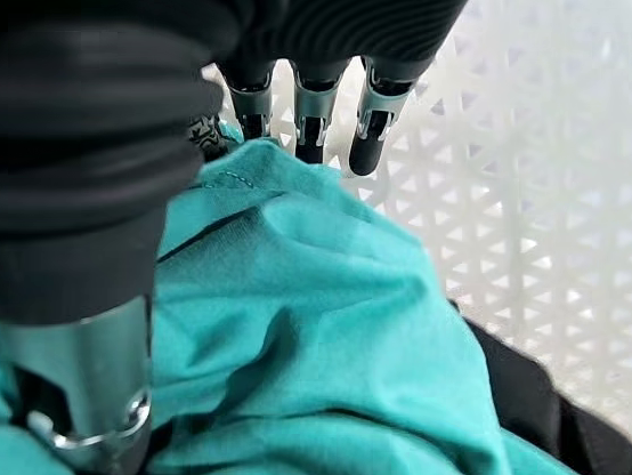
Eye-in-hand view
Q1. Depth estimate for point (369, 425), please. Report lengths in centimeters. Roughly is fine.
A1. 8 centimeters

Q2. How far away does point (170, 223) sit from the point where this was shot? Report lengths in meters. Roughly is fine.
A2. 0.09 meters

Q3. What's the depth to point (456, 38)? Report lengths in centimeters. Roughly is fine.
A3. 13 centimeters

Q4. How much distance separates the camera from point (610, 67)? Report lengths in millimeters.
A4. 120 millimeters

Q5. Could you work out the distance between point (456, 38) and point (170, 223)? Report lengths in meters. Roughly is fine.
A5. 0.11 meters

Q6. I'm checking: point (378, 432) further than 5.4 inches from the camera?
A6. nope

